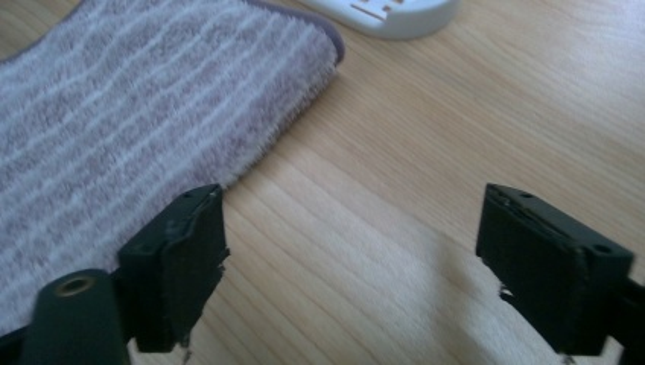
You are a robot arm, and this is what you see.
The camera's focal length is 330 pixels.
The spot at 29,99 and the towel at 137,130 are 6.0 centimetres apart.
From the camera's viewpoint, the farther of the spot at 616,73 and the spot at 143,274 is the spot at 616,73.
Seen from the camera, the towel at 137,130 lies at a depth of 14.5 centimetres.
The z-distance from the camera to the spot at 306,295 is 12.1 centimetres.
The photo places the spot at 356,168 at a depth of 14.0 centimetres.
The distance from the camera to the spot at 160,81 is 15.3 centimetres.
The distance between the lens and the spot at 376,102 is 15.3 centimetres.
